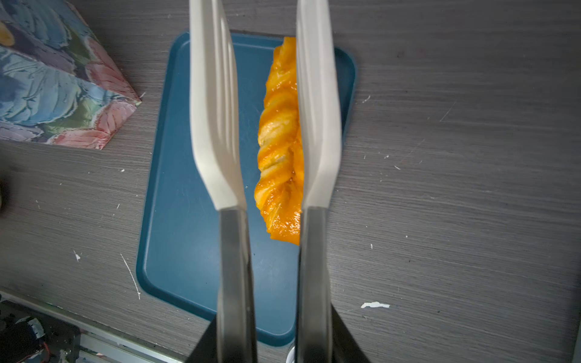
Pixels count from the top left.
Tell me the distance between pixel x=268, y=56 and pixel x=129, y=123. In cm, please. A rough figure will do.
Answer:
25 cm
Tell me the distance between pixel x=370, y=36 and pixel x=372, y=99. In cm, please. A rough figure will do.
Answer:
7 cm
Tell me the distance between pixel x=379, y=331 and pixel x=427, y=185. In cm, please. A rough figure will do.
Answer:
18 cm
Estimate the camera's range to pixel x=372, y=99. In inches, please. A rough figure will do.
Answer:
10 in
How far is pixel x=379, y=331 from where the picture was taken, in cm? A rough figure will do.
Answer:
26 cm
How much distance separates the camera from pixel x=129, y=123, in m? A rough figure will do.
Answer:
0.33 m
